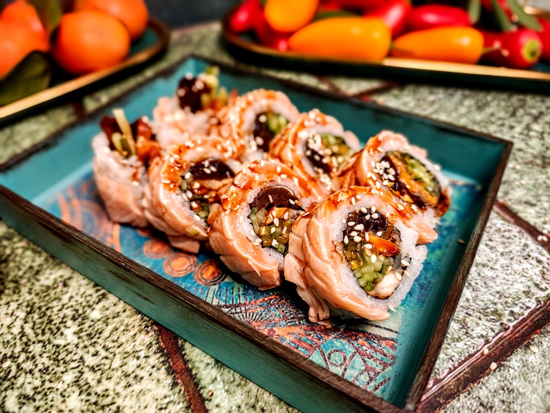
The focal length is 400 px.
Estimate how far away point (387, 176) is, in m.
0.172
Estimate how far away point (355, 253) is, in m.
0.147
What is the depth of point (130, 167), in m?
0.187
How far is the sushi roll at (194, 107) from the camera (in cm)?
24.9
